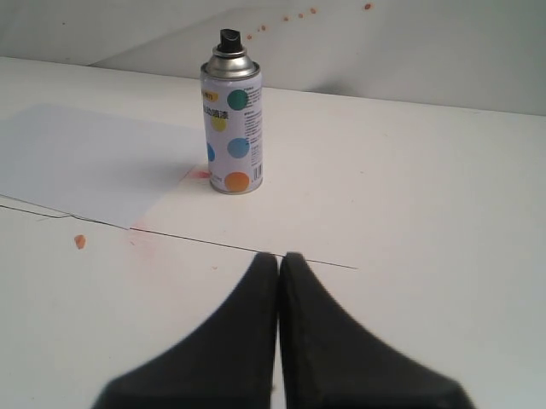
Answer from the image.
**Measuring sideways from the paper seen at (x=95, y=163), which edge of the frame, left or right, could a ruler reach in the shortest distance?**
Left

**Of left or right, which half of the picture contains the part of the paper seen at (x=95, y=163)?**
Left

